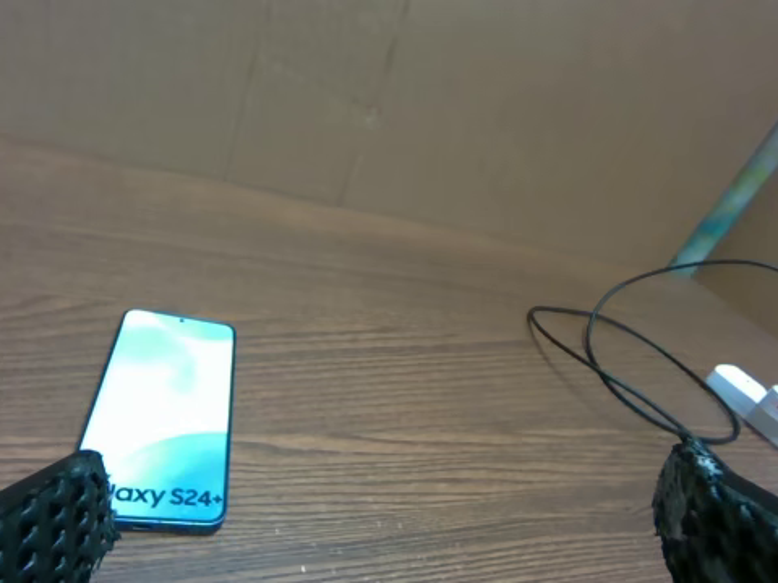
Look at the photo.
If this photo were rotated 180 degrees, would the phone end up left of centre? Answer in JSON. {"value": "no"}
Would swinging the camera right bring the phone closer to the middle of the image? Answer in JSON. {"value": "no"}
